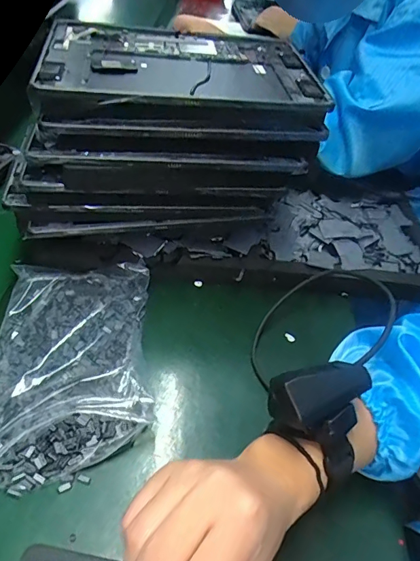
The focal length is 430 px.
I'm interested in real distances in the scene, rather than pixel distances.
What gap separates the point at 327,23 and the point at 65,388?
66.5 centimetres

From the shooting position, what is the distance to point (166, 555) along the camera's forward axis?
0.191 metres

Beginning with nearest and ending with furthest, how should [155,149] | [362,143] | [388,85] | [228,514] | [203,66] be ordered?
1. [228,514]
2. [155,149]
3. [203,66]
4. [388,85]
5. [362,143]

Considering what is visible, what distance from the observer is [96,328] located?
41.8 centimetres

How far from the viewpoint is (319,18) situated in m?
0.691

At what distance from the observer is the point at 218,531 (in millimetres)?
198

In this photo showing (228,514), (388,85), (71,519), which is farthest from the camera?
(388,85)

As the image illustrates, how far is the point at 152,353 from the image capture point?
41.1cm

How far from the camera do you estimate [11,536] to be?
0.306 metres

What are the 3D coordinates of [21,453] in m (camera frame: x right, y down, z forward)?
(-0.148, 0.136, 0.335)

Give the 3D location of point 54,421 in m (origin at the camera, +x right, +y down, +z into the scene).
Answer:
(-0.129, 0.116, 0.352)

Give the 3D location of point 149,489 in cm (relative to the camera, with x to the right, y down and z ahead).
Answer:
(-3.3, 11.6, 23.6)

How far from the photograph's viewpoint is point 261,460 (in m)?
0.277

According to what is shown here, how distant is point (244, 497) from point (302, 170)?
29.3 centimetres

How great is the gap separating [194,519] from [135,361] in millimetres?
214

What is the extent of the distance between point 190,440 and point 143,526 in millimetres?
162

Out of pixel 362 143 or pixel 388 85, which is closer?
pixel 388 85

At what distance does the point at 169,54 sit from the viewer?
0.421 metres

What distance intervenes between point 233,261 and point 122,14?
128.9 cm

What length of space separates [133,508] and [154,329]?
217mm

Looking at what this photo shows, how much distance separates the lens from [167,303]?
46.3 centimetres

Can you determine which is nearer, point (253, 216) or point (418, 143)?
point (253, 216)

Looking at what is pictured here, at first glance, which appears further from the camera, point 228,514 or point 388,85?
point 388,85
